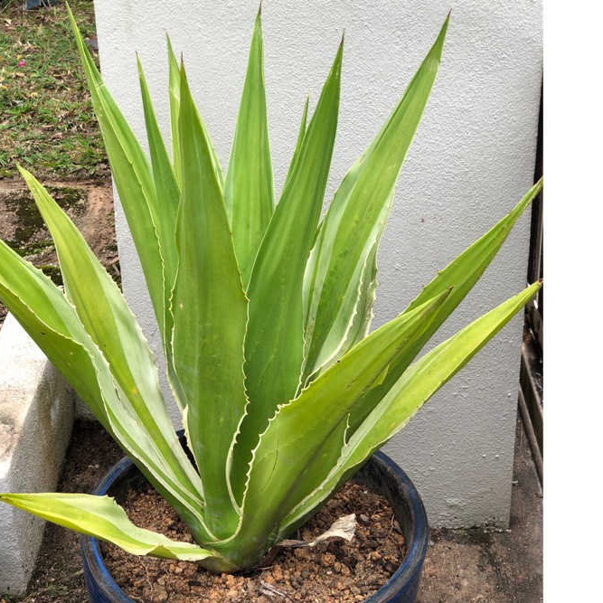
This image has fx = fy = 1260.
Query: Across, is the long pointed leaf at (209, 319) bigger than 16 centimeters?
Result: no
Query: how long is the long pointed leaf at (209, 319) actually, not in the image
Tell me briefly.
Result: Around 54 centimeters, longest side.
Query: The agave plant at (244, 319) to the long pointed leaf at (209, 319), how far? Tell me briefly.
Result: I'd say 4 centimeters.
